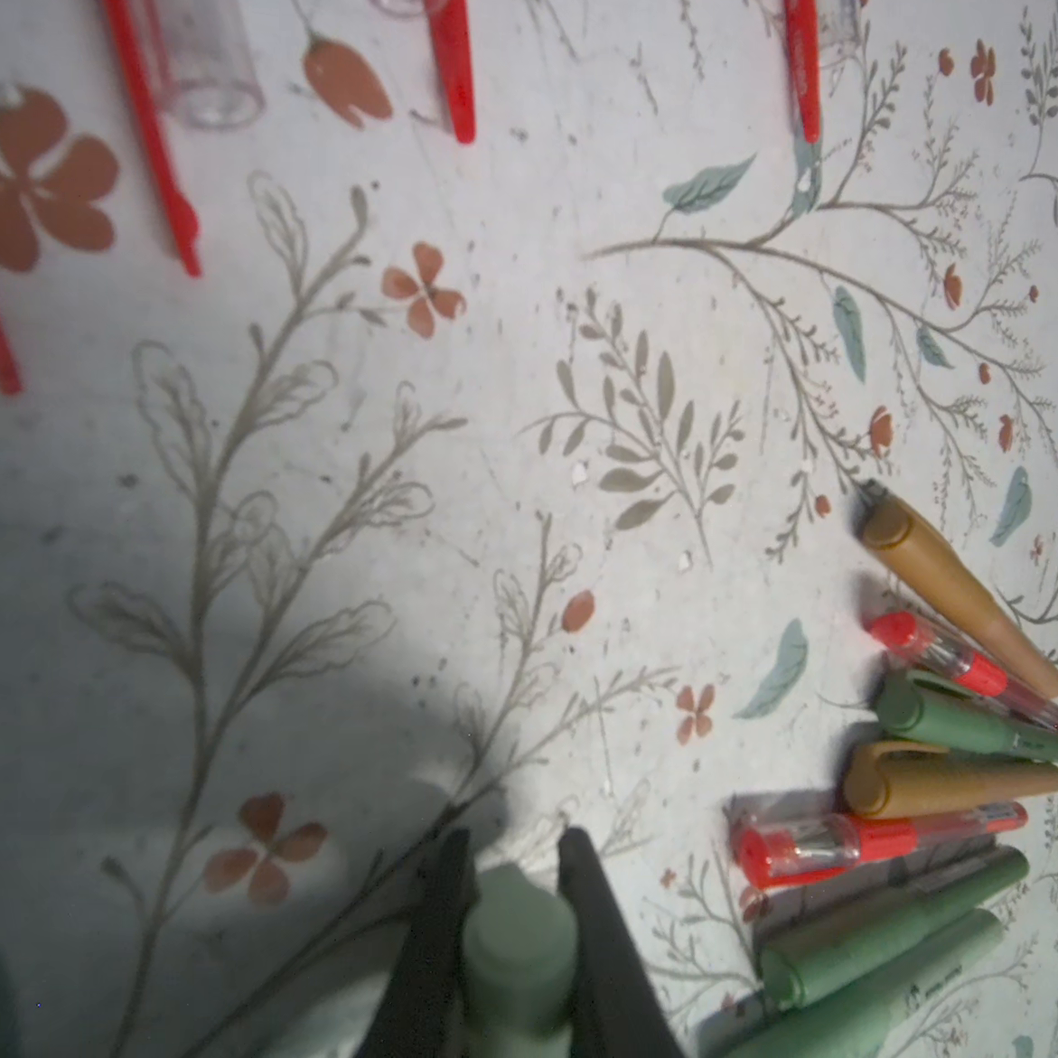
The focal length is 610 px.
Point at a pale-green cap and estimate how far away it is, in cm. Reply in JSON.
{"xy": [517, 951], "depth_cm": 6.8}
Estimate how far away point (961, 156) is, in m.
0.171
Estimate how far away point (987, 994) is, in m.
0.216
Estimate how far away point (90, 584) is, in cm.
6.9
